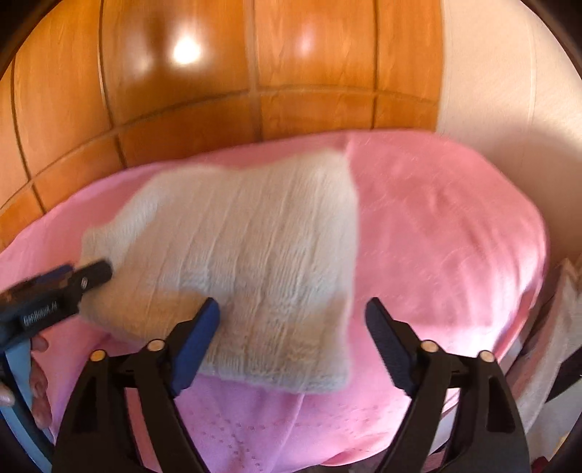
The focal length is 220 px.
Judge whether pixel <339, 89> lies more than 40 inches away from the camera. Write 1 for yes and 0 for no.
0
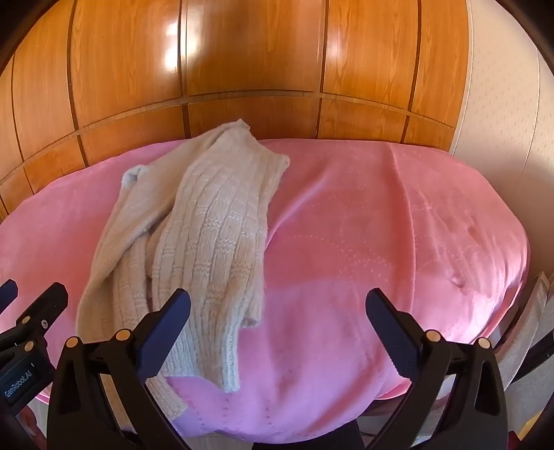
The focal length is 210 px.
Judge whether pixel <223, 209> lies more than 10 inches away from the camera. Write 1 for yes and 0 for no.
0
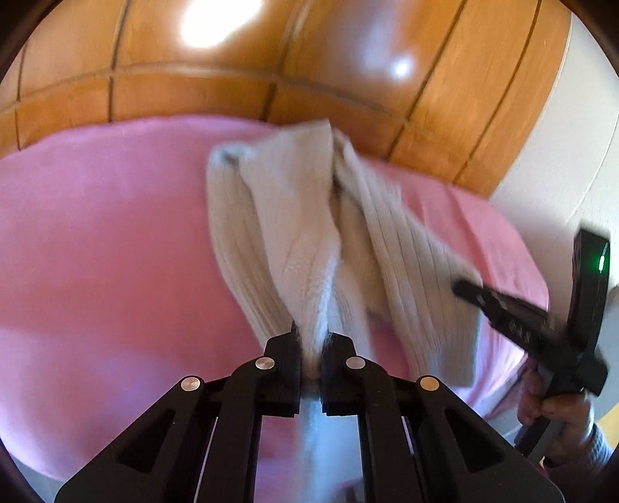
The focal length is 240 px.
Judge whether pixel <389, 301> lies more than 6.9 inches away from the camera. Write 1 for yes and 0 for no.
1
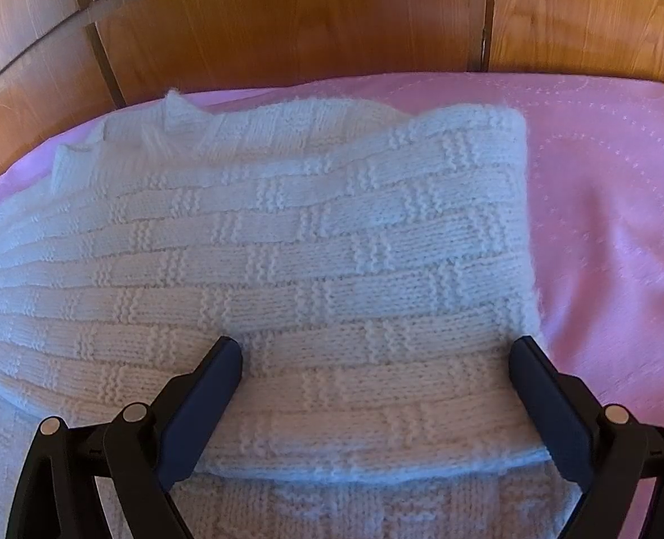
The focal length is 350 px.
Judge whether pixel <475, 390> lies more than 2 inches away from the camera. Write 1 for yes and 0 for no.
1
